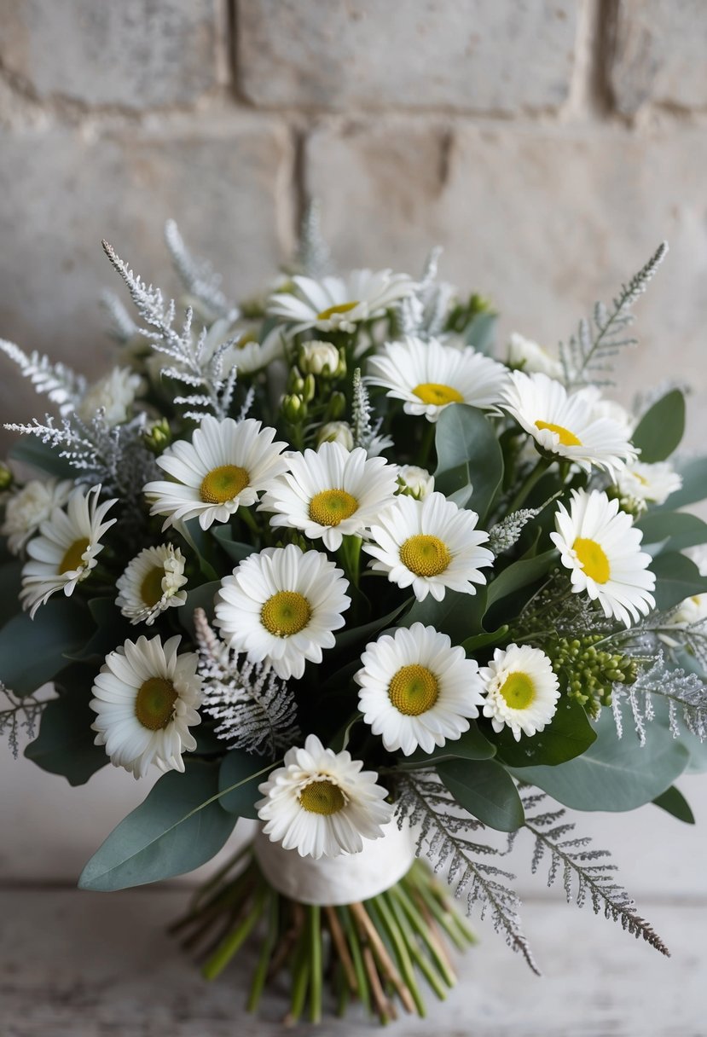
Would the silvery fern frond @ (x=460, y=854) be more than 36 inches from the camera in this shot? no
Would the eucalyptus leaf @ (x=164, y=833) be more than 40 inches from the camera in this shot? no
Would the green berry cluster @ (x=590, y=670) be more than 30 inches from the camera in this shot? no
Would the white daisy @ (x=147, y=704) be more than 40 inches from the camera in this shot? no
